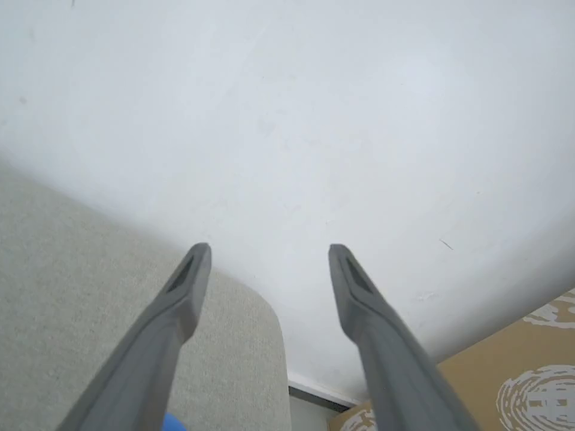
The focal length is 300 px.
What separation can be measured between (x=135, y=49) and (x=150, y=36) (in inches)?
1.07

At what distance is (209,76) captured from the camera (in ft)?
1.202

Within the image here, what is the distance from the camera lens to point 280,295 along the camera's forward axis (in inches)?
23.36

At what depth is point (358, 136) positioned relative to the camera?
0.418 metres

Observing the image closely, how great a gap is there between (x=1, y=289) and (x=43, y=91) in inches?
10.95

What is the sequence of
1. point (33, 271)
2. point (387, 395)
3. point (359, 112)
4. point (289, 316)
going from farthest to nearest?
1. point (289, 316)
2. point (359, 112)
3. point (33, 271)
4. point (387, 395)

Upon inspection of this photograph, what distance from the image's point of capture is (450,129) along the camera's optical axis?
0.411 metres

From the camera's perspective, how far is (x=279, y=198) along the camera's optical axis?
47.4cm

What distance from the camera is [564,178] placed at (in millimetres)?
463

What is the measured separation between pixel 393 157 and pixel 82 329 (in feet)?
1.398

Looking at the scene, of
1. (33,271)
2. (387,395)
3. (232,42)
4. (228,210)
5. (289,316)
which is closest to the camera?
(387,395)

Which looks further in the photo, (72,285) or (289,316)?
(289,316)

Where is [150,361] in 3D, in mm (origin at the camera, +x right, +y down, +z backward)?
(-30, 33, -63)

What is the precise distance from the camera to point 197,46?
1.133 feet

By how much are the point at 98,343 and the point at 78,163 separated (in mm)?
297

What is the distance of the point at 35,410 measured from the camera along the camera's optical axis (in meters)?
0.194

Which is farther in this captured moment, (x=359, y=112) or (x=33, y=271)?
(x=359, y=112)

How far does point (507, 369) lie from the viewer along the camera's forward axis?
0.515 meters

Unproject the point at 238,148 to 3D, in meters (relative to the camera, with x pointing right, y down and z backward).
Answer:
(-0.072, -0.098, -0.425)

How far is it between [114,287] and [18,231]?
0.366ft

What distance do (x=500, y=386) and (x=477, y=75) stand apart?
50.7cm

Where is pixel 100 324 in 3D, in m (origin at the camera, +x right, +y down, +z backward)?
(-0.178, 0.104, -0.268)

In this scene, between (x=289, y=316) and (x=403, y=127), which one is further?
(x=289, y=316)
